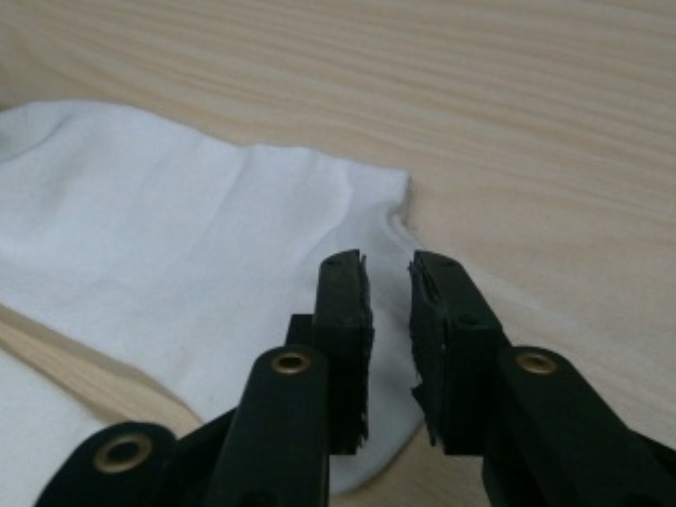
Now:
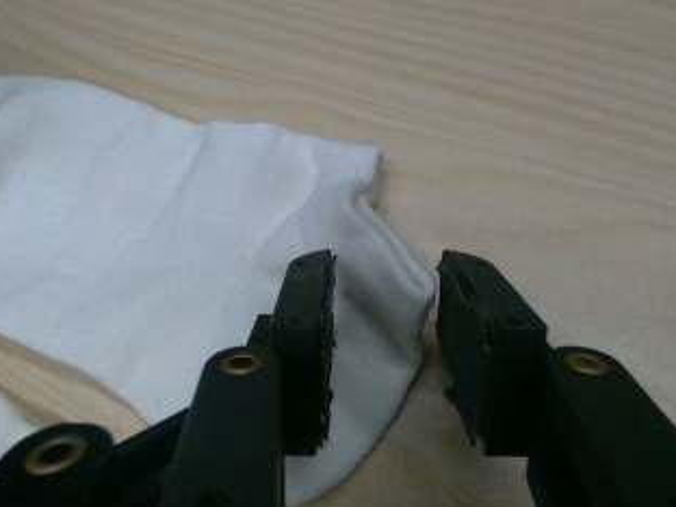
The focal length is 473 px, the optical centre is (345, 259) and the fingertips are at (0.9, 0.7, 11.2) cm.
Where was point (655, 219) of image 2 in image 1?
[663, 237]
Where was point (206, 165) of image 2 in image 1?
[249, 185]
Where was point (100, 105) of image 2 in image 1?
[149, 128]
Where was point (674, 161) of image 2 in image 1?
out of view
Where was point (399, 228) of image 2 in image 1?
[428, 244]
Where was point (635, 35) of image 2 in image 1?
[641, 66]
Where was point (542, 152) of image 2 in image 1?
[558, 175]
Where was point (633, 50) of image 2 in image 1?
[639, 80]
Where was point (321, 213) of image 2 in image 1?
[358, 231]
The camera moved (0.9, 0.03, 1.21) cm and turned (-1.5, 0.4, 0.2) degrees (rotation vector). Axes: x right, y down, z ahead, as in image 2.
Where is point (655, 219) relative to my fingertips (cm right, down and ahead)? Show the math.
In image 1: (663, 237)
Lens distortion: small
With the camera's turn undone = (663, 237) rotated by (1.5, -0.4, -0.2) degrees = (659, 224)
Disparity in y = 224 - 219 = 5 px, too small to triangulate
Depth ≈ 12.1 cm
Right of the camera = (x - centre x) · depth / focal length = (655 - 345) · 12.1 / 473 = 7.9 cm
Down from the camera = (y - centre y) · depth / focal length = (219 - 259) · 12.1 / 473 = -1.0 cm
Offset = (right, down, depth) - fingertips = (7.9, -1.0, 12.1) - (0.9, 0.7, 11.2) = (7.0, -1.7, 0.9) cm
Is that point where the fingertips would close? no
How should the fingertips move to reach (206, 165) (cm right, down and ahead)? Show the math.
In image 1: (249, 185)
Lens distortion: small
With the camera's turn undone = (249, 185) rotated by (1.5, -0.4, -0.2) degrees = (245, 172)
Disparity in x = 245 - 206 = 39 px
Pixels from centre = 245 - 345 = -100 px
Depth = (focal length · move right - pixels from centre · move ahead) / disparity = (473 · 0.9 - (-100) · 1.21) / 39 = (425.7 - (-121)) / 39 = 546.7 / 39 = 14.0 cm
Right of the camera = (x - centre x) · depth / focal length = (206 - 345) · 14.0 / 473 = -4.1 cm
Down from the camera = (y - centre y) · depth / focal length = (165 - 259) · 14.0 / 473 = -2.8 cm
Offset = (right, down, depth) - fingertips = (-4.1, -2.8, 14.0) - (0.9, 0.7, 11.2) = (-5.0, -3.5, 2.8) cm
Is that point where the fingertips would close? no
